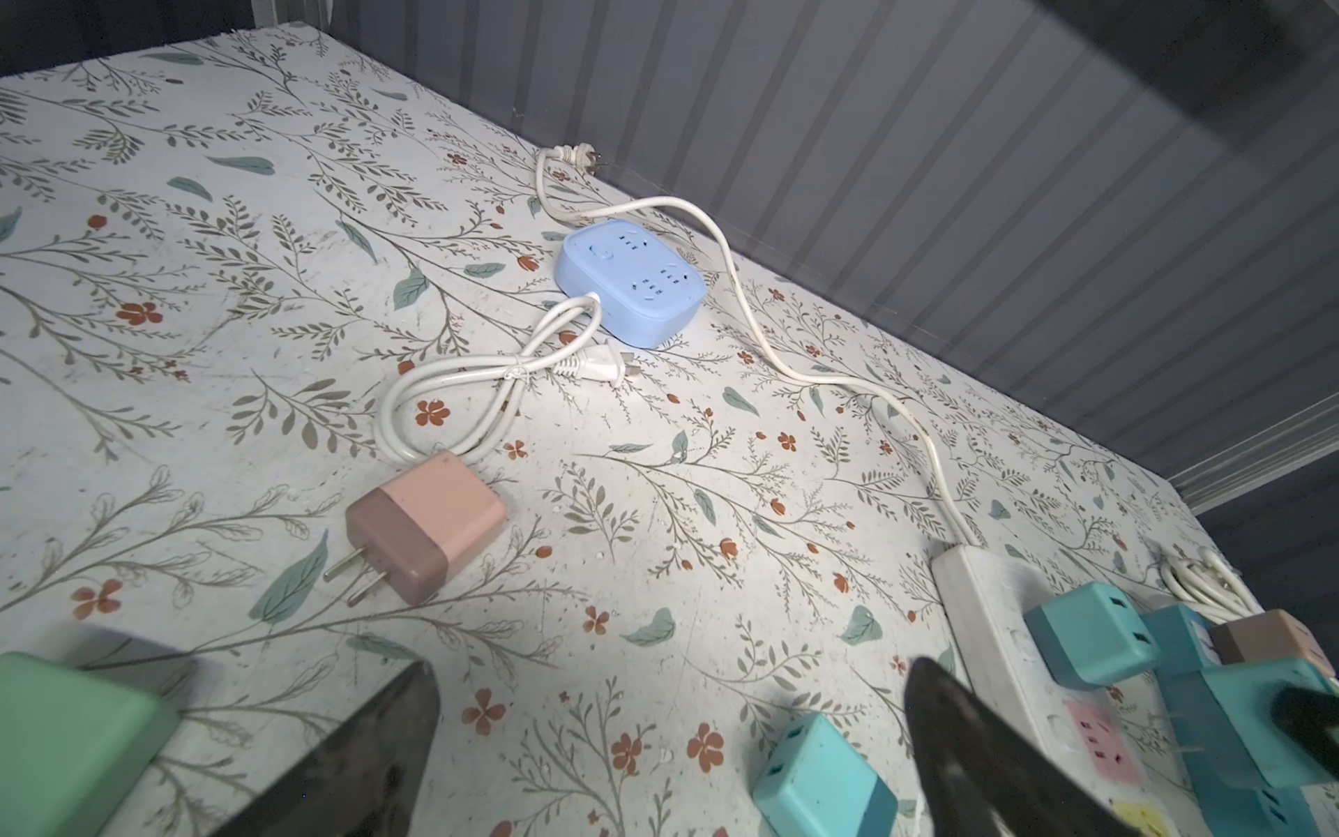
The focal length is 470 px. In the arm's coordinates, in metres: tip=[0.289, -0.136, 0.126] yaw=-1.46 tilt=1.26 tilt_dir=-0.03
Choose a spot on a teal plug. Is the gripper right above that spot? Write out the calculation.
Teal plug: at (1090, 635)
Where the gripper would land: (538, 788)
Offset right in the picture ≈ 0.274 m
Offset up in the picture ≈ 0.067 m
Picture right, in the arm's axes = (cos(yaw), sin(yaw)) = (cos(-1.46), sin(-1.46)) = (0.111, -0.994)
Picture up, in the arm's axes = (-sin(yaw), cos(yaw)) = (0.994, 0.111)
Move = offset right × picture right + offset up × picture up = 0.274 × (0.111, -0.994) + 0.067 × (0.994, 0.111) = (0.097, -0.265) m
Goal = tip + move = (0.289, -0.136) + (0.097, -0.265) = (0.386, -0.401) m
Length of the move = √(0.097² + (-0.265)²) = 0.282 m
Lined up (within 0.02 m)? 0.282 ≥ 0.02, so no
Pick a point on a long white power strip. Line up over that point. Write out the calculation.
Long white power strip: at (992, 588)
Where the gripper would land: (538, 788)
Offset right in the picture ≈ 0.259 m
Offset up in the picture ≈ 0.103 m
Picture right, in the arm's axes = (cos(yaw), sin(yaw)) = (cos(-1.46), sin(-1.46)) = (0.111, -0.994)
Picture up, in the arm's axes = (-sin(yaw), cos(yaw)) = (0.994, 0.111)
Move = offset right × picture right + offset up × picture up = 0.259 × (0.111, -0.994) + 0.103 × (0.994, 0.111) = (0.131, -0.246) m
Goal = tip + move = (0.289, -0.136) + (0.131, -0.246) = (0.420, -0.382) m
Length of the move = √(0.131² + (-0.246)²) = 0.279 m
Lined up already (within 0.02 m)? 0.279 ≥ 0.02, so no
